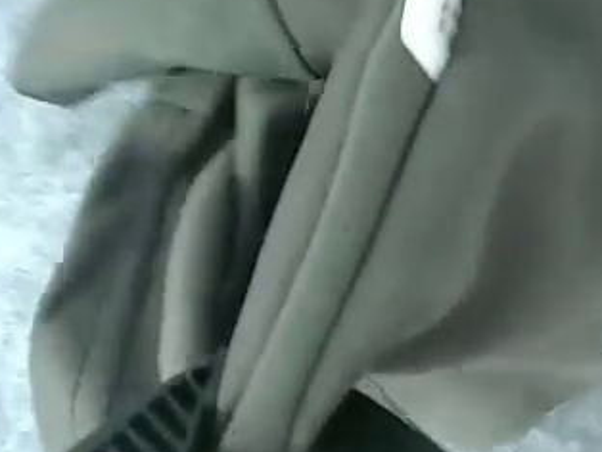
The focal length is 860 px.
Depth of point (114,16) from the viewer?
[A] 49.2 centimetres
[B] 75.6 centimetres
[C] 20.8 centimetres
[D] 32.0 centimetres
[C] 20.8 centimetres

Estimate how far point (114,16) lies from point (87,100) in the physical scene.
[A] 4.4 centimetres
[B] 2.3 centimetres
[A] 4.4 centimetres

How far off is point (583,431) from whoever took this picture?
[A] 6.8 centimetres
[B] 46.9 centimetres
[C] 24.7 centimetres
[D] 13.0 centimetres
[C] 24.7 centimetres

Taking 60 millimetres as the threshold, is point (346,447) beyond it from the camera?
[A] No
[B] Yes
[B] Yes

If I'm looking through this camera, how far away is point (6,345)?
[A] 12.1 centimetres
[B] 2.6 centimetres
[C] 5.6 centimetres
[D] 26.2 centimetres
[D] 26.2 centimetres

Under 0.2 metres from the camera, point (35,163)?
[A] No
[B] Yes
[A] No

